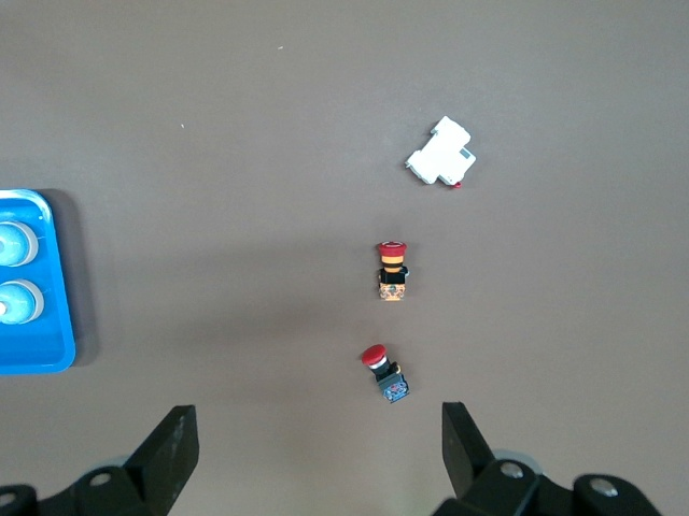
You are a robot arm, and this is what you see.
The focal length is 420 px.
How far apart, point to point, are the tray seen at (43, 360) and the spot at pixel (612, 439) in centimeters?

85.3

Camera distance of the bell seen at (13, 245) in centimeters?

56.1

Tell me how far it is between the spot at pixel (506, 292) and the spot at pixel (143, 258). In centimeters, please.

51.9

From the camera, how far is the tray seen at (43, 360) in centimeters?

60.5

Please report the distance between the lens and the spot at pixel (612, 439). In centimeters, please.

62.1

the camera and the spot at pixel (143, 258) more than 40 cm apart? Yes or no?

Yes

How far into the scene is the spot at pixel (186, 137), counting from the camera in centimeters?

56.4

